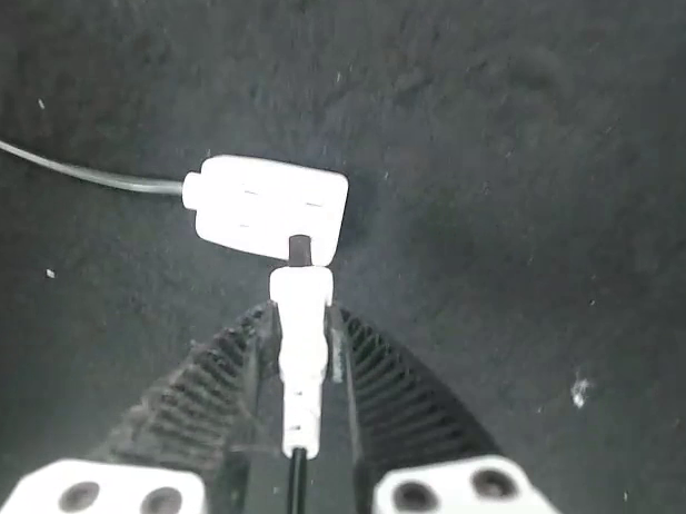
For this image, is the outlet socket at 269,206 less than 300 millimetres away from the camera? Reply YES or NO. YES
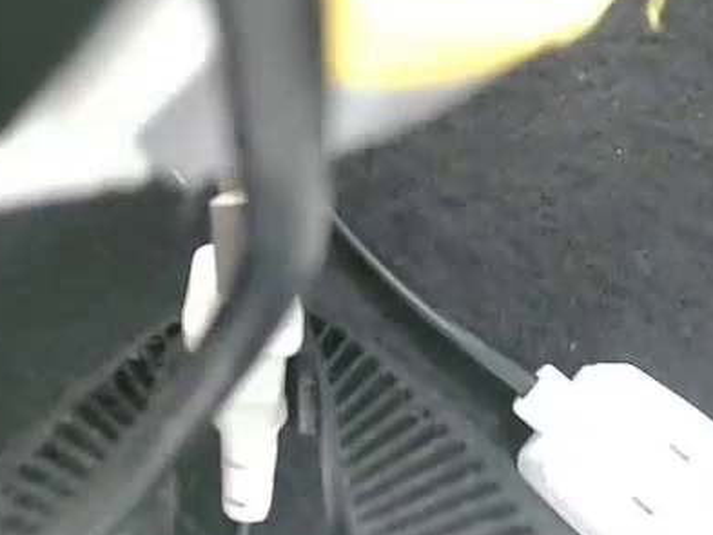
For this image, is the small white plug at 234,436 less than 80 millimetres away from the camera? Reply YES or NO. NO
